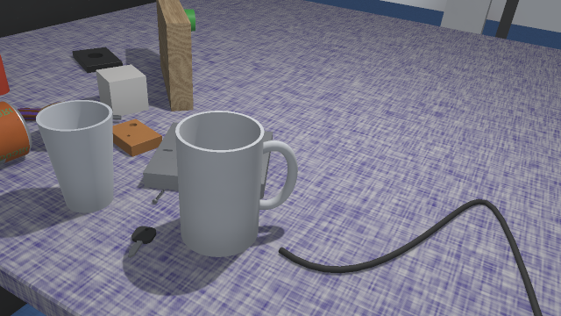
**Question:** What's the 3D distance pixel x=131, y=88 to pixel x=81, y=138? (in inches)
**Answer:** ~9.6 in

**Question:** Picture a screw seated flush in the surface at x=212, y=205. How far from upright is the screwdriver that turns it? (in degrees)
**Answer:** ~90 deg

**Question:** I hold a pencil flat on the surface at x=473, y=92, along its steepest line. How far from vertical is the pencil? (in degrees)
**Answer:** ~90 deg

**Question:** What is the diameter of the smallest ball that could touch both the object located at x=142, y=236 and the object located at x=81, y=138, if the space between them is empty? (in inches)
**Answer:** ~2.1 in

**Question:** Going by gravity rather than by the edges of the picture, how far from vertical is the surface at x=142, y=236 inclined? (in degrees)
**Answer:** ~89 deg

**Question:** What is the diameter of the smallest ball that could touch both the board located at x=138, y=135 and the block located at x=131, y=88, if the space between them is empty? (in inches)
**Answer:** ~1.8 in

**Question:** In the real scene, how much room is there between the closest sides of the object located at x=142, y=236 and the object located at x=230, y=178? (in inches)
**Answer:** ~0.9 in

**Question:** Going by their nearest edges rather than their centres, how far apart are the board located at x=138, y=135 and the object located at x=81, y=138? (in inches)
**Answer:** ~2.6 in

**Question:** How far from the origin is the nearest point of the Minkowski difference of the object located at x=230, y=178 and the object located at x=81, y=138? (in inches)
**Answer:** ~2.9 in

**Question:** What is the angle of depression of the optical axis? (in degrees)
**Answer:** ~31 deg

